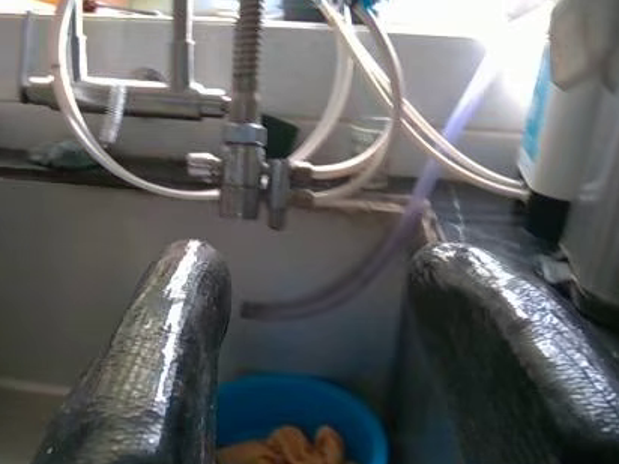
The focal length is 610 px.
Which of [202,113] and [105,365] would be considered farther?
[202,113]

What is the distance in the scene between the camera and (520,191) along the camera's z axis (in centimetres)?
44.3

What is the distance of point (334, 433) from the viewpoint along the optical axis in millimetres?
503

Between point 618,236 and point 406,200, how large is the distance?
7.79 inches

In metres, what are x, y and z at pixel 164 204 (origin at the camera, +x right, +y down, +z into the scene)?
(-0.124, -0.023, 0.493)

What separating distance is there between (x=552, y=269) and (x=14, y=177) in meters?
0.428

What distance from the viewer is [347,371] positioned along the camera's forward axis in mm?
537

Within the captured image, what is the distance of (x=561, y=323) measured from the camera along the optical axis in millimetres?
71

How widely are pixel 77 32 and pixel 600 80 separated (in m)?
0.388

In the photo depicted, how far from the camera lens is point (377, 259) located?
0.494m

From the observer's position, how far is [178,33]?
467 mm

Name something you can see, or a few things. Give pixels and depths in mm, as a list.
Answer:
- blue bowl (292, 455): 491 mm

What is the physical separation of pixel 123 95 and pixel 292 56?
144mm

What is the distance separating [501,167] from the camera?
500 millimetres

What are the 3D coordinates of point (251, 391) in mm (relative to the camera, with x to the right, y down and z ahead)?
(-53, 141, 526)

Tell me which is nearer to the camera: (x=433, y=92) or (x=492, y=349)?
(x=492, y=349)

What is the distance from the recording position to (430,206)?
46.5cm
